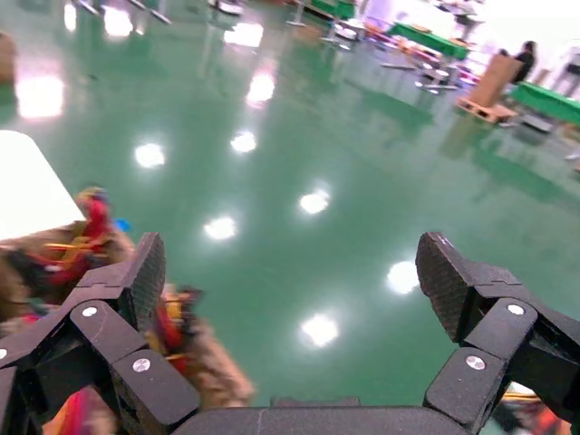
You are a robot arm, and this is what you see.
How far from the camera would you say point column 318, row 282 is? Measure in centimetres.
188.3
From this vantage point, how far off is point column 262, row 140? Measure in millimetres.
2867
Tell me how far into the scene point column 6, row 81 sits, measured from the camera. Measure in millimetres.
2420
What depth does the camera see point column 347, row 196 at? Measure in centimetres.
261.2
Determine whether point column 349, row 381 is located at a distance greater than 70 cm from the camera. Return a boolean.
true
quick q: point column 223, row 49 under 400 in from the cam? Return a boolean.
true
